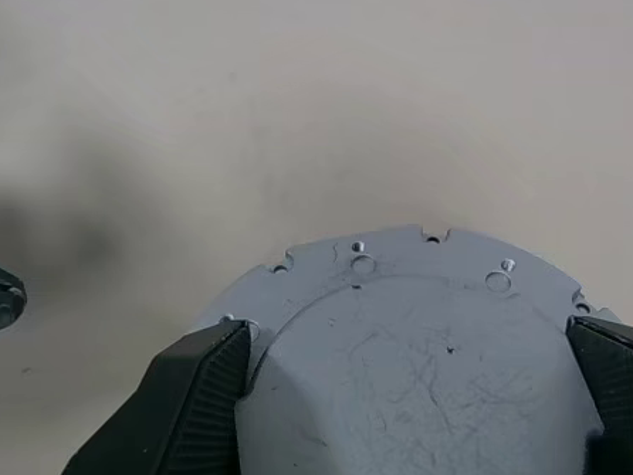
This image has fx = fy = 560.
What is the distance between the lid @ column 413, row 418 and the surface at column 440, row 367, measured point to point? ~1.0 centimeters
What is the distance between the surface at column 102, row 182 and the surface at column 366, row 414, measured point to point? ~13.5 centimeters
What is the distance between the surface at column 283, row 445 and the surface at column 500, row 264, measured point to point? ~5.1 centimeters
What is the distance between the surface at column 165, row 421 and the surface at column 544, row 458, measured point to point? ~5.3 centimeters
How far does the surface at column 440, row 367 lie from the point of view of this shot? Looks like 8.8 centimeters.
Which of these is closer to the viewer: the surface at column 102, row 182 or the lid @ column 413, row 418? The lid @ column 413, row 418, I think.
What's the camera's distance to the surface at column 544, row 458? Roughly 7.8 centimeters.
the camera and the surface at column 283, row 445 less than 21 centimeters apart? yes
